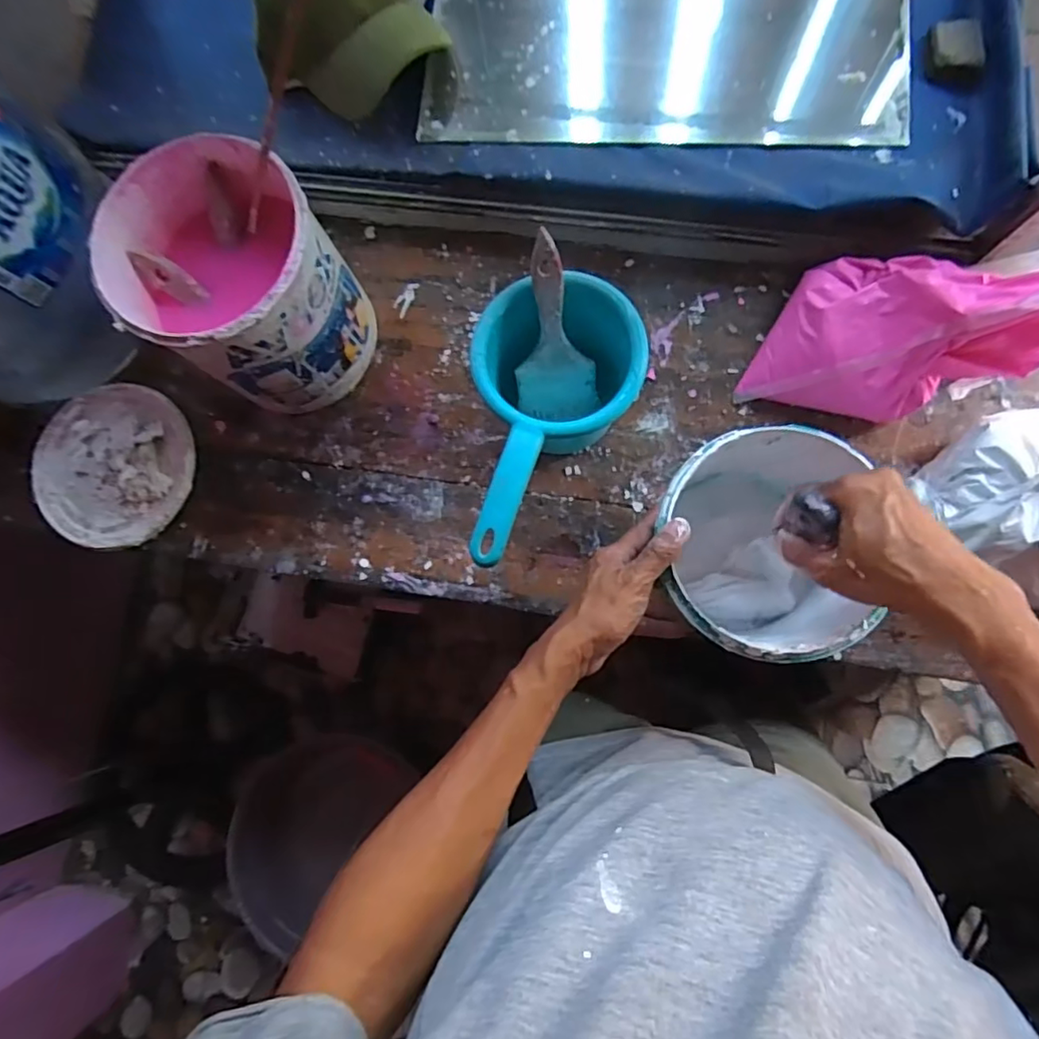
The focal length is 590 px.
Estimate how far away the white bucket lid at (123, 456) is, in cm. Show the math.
Edge pixels: (113, 383), (113, 550)
True size ~ 18.3 cm
Apparent size = 550 - 383 = 167 px
Distance = focal length * true size / apparent size = 590 * 18.3 / 167 = 64.7 cm
